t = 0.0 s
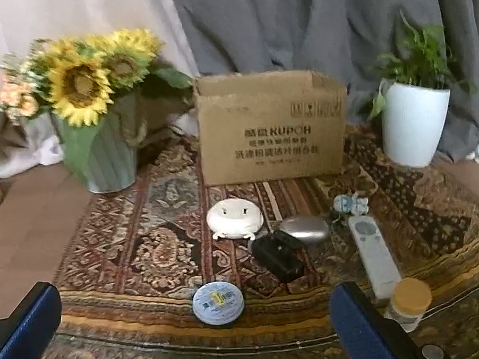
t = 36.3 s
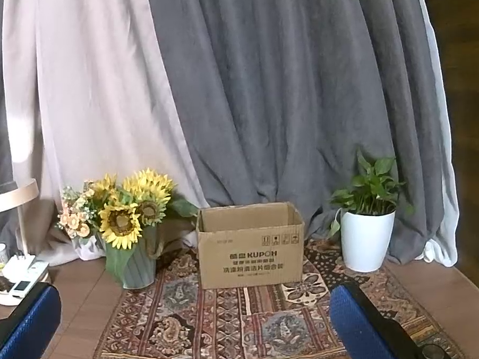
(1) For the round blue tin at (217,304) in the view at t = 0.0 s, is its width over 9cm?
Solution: No
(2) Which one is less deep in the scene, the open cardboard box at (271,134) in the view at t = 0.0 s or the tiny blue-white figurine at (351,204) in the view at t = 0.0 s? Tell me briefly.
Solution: Should be the tiny blue-white figurine.
